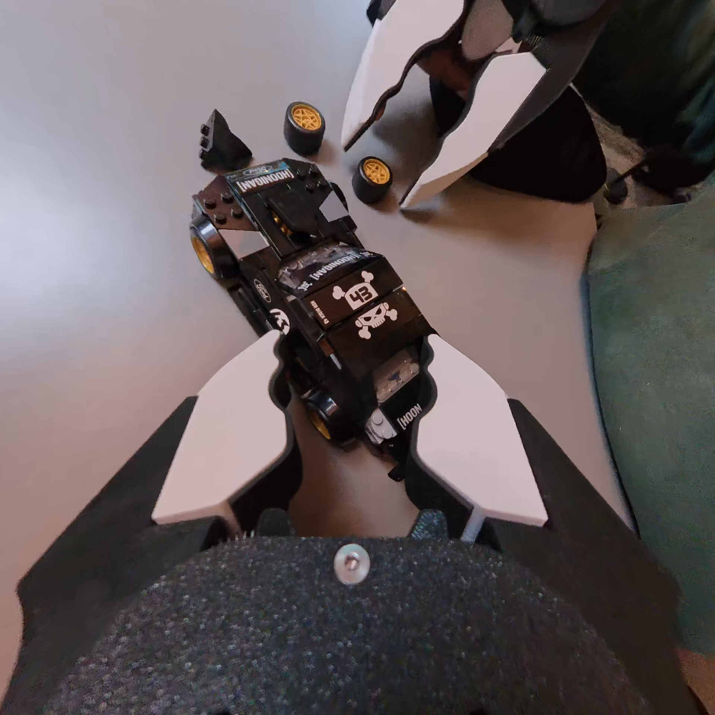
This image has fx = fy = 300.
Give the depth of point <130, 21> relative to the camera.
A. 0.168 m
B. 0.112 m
A.

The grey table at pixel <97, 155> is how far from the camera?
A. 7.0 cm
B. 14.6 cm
B.

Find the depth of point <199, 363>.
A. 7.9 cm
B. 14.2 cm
B.

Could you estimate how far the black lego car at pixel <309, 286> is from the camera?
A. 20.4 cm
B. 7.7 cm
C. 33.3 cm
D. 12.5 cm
D.

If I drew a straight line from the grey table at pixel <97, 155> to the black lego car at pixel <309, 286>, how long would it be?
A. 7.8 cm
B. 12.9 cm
B.

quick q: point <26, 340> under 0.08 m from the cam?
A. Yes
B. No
B.

